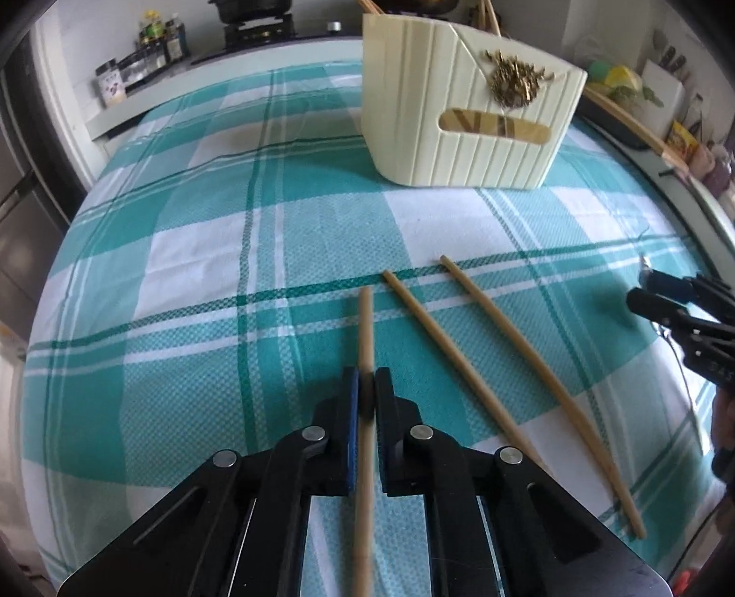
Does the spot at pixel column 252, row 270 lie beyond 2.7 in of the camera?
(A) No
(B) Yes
(B) Yes

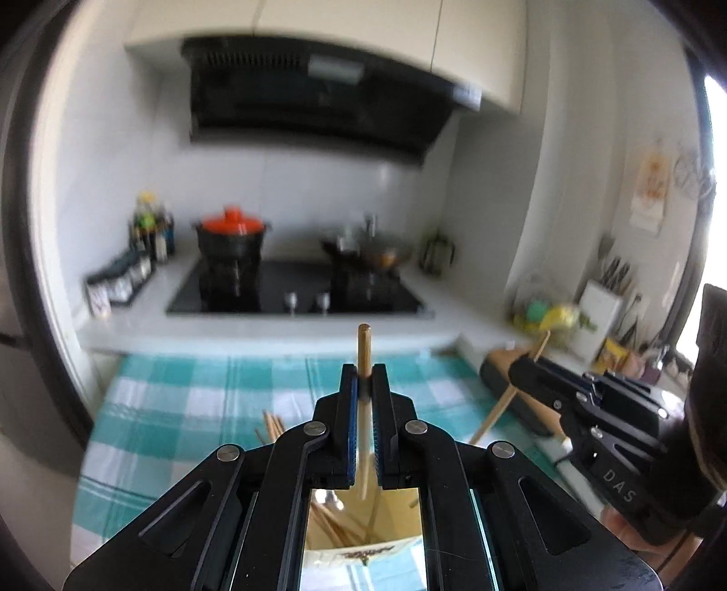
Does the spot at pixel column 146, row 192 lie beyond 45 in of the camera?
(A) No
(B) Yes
(A) No

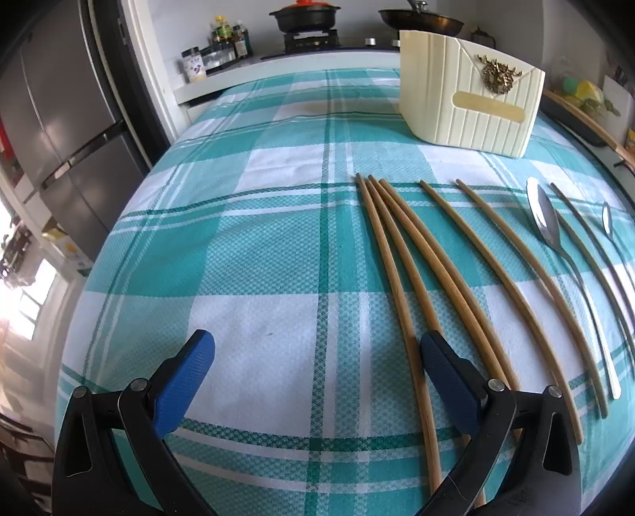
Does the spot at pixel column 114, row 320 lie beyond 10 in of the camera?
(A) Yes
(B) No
(B) No

